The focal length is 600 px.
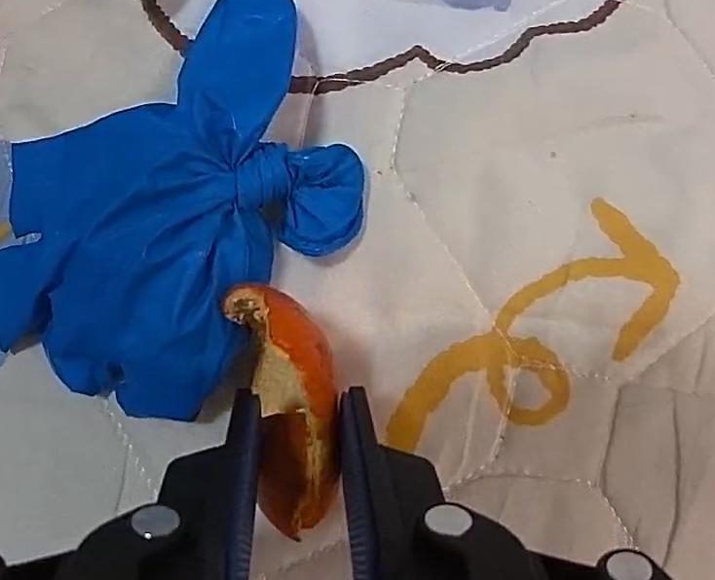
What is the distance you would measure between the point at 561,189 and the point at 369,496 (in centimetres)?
9.4

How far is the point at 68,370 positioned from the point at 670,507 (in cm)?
15.8

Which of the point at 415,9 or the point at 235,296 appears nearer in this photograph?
the point at 235,296

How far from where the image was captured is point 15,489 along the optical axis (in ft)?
0.481

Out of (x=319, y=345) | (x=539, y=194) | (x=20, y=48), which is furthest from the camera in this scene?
(x=20, y=48)

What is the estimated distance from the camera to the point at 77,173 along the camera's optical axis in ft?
0.458

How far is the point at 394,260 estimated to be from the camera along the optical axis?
14.8 cm

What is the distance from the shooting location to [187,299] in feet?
0.418

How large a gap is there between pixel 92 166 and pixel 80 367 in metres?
0.051

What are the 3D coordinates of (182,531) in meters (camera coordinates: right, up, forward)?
(-0.024, -0.035, 0.077)

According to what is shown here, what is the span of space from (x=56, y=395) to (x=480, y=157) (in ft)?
0.433

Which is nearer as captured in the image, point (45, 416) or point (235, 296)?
point (235, 296)

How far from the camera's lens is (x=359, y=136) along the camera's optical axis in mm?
153

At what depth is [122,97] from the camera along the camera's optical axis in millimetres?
162

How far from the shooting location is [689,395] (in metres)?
0.133

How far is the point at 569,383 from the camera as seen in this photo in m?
0.138

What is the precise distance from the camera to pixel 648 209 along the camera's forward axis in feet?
0.465

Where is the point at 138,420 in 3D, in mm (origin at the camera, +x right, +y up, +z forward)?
(-57, -35, 147)

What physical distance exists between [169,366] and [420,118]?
0.291ft

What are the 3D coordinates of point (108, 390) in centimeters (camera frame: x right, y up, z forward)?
(-6.5, -2.8, 14.8)

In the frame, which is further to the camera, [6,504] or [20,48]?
[20,48]

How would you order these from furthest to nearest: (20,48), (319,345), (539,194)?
(20,48) > (539,194) > (319,345)

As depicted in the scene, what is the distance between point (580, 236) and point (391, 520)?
0.091m
